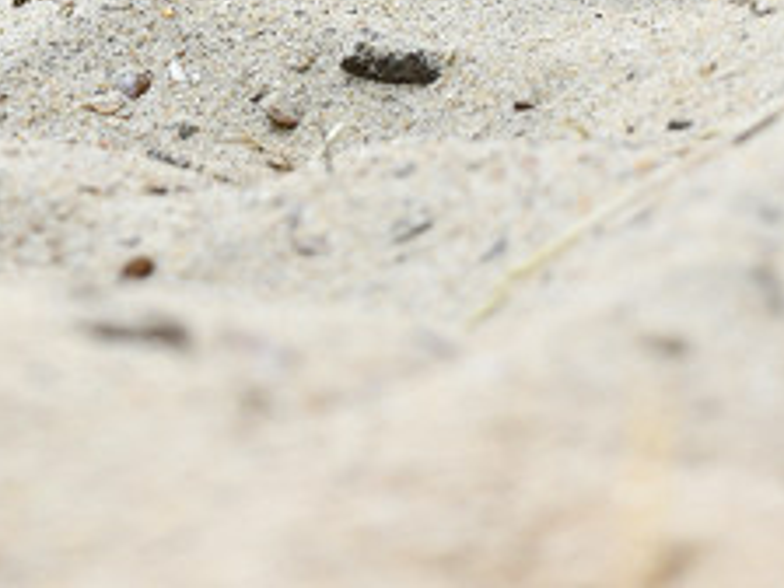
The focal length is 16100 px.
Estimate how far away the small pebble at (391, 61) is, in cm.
330.6
